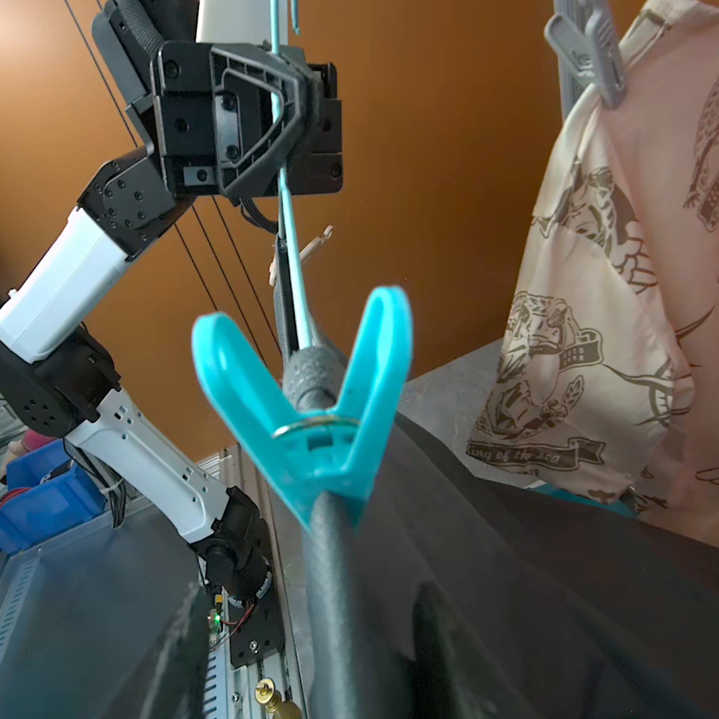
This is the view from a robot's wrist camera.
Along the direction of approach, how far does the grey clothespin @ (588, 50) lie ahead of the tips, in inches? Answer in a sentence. Only counting the approach direction, the grey clothespin @ (588, 50) is forward of the fingertip plane by 8.4 inches.
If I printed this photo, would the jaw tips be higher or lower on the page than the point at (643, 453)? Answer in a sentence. In the photo, the jaw tips appear lower than the point at (643, 453).
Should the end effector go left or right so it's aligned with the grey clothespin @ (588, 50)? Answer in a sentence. For alignment with the grey clothespin @ (588, 50), the direction of travel is right.
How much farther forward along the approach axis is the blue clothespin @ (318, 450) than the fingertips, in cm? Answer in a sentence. Projected onto the approach axis, the distance from the fingertips to the blue clothespin @ (318, 450) comes to 1.1 centimeters.
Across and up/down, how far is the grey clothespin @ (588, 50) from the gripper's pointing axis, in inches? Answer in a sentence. The gripper should go 5.6 inches to the right and 4.4 inches up.
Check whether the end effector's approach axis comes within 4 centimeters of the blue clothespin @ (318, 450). Yes.
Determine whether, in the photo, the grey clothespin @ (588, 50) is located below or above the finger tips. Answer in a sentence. In the photo, the grey clothespin @ (588, 50) is above the finger tips.
